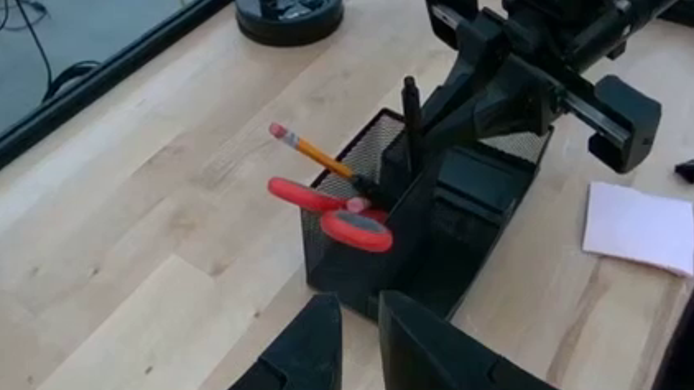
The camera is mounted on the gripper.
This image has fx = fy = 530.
**Question:** With a tolerance of 20 millimeters, is the gripper pointed at the red-handled scissors? Reply YES or NO.
**Answer:** NO

**Question:** Exercise: find the lateral displacement from the fingertips to the organizer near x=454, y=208. Measure in millimeters.
**Answer:** 107 millimeters right

**Question:** How far ahead of the fingertips is the organizer, measured along the gripper's pointing direction (millimeters)?
**Answer:** Roughly 299 millimeters

